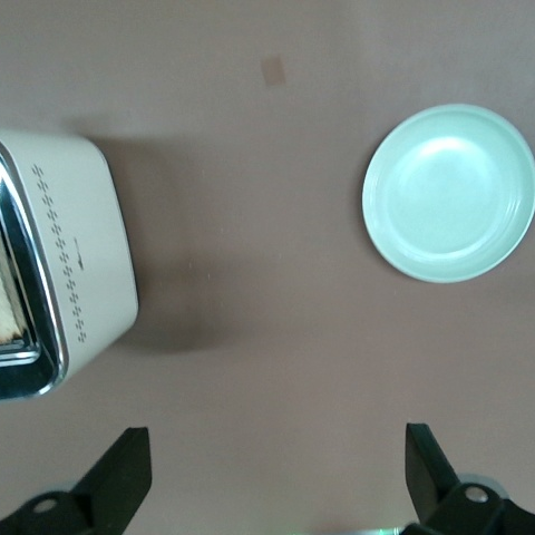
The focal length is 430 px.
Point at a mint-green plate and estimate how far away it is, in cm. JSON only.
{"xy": [451, 177], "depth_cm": 50.2}
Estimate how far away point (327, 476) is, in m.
0.615
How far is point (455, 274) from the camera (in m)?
0.521
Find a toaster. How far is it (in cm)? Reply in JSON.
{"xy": [42, 298], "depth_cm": 37.5}
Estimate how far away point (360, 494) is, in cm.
62.1
